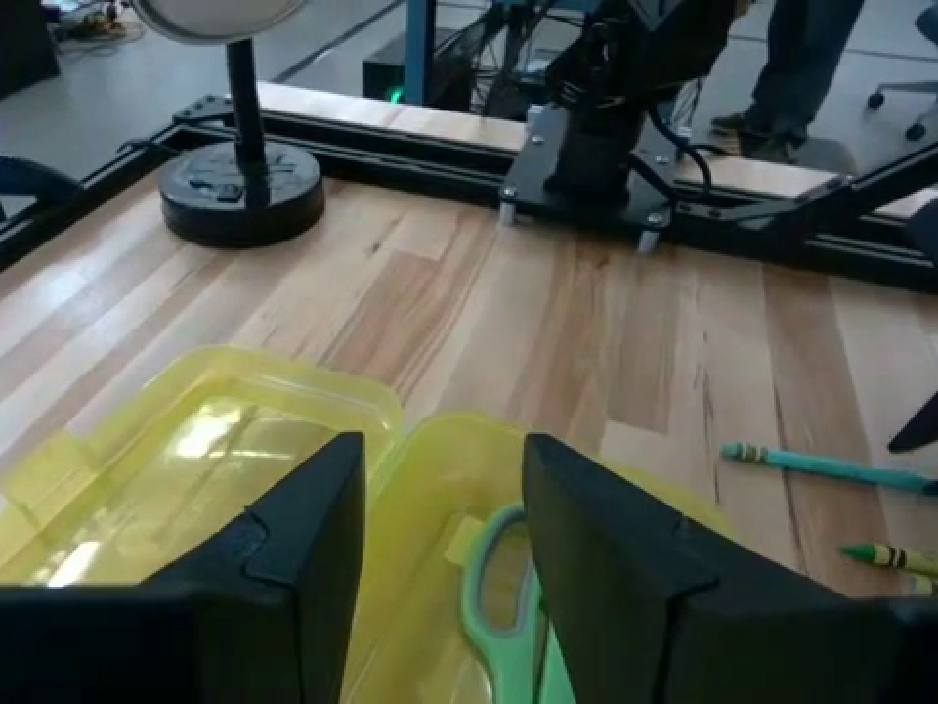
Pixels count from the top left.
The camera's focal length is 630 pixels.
How far forward of the tool tip is the yellow-green crayon at x=927, y=564, along the tool axis?
132 millimeters
Could you estimate how far the blue pencil is from the fingertips of the gripper?
319 millimeters
Describe the move, relative to the hand, that would put the fingertips at the scissors.
32 millimeters to the right; 131 millimeters down; 93 millimeters forward
Am I to the right of the yellow-green crayon at x=927, y=564, meaning I should slide left?
No
up or down, gripper frame, gripper line to the yellow-green crayon at x=927, y=564, how far
124 millimeters down
